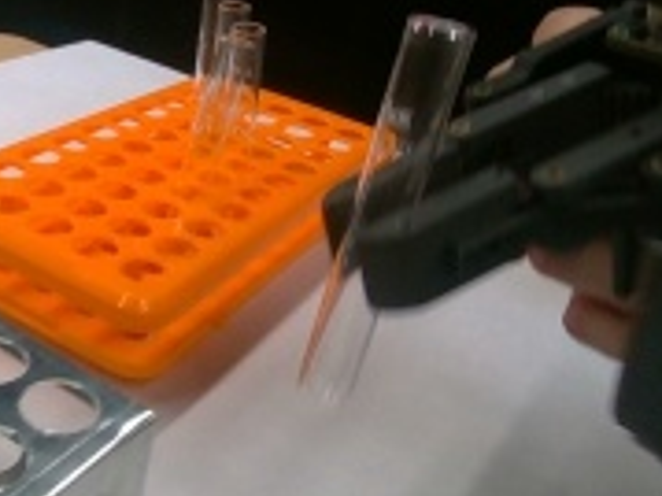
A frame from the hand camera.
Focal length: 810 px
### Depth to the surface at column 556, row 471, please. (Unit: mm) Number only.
328

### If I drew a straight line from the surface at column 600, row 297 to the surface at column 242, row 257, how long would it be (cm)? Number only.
13.1

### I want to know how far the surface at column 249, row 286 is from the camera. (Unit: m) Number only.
0.345

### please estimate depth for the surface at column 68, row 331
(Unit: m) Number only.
0.290

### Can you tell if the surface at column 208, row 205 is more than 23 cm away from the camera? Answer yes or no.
Yes

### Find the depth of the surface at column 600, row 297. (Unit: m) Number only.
0.266

